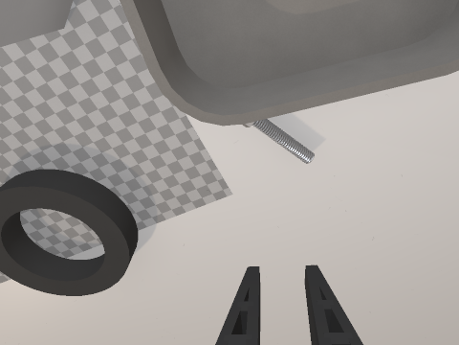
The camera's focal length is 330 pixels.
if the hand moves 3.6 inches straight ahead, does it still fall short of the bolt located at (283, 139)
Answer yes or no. yes
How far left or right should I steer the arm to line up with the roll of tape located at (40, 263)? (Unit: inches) 7.7 inches to the left
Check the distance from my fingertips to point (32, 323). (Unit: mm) around 361 millimeters
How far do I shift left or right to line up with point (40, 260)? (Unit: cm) 19.7 centimeters to the left
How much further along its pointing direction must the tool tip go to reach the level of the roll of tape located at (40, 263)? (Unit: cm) around 12.5 centimeters
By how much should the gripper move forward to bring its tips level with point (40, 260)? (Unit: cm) around 12.7 centimeters
